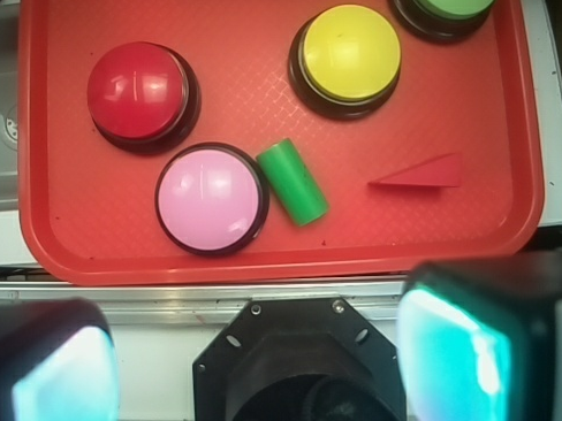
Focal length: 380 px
How much is the width of the red button? Round it.
roughly 7 centimetres
How far off is the red button from whoever took this picture? Round it.
roughly 27 centimetres
